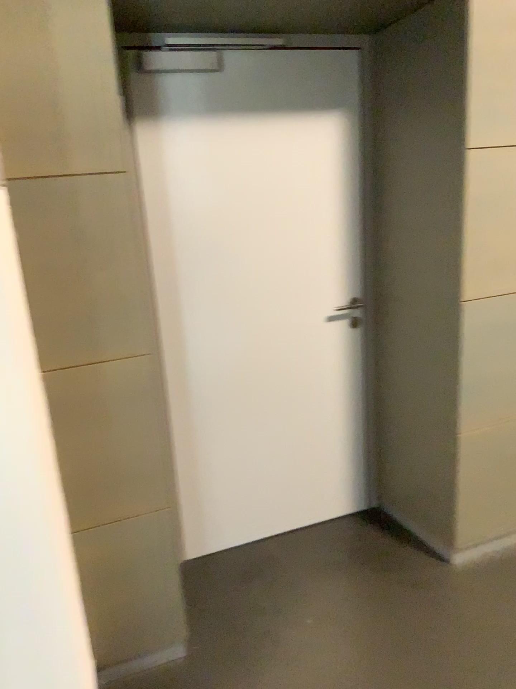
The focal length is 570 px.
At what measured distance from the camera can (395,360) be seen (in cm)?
244

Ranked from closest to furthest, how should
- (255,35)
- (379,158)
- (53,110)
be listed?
(53,110) → (255,35) → (379,158)

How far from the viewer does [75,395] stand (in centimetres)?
161

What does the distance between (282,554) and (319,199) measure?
1482 millimetres

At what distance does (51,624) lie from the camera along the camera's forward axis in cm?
129

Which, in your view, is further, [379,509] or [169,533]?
[379,509]

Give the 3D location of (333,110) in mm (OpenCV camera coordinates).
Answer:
(291, -862, 2182)

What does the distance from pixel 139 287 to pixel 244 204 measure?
2.33 ft

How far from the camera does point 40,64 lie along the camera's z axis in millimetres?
1392

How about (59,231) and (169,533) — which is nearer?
(59,231)

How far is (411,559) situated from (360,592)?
0.29m

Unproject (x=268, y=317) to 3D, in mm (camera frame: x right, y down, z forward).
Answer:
(48, -78, 2301)

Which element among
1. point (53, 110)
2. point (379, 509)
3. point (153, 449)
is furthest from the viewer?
point (379, 509)

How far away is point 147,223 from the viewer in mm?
2035

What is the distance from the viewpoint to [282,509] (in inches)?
100

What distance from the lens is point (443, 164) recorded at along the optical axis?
1.99 meters

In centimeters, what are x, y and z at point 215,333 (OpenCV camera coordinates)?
(-16, -1, 224)

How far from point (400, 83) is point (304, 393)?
4.13 feet

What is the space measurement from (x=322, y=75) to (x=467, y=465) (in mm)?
1568

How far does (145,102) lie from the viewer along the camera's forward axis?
1.94 metres

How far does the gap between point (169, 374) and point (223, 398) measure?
0.25m

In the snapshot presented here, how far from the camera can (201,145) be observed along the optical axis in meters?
2.05

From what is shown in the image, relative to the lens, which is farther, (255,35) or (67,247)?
(255,35)
